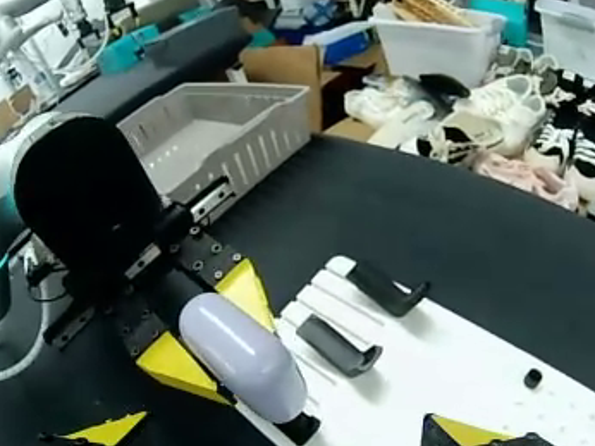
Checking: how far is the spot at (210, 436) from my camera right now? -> 0.238 m.
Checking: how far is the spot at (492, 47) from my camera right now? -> 0.951 m.
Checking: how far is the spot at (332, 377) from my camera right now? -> 0.245 m.
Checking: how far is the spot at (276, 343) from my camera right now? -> 0.112 m.
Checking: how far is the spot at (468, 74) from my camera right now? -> 0.991 m.
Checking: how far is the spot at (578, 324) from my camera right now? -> 0.223 m.
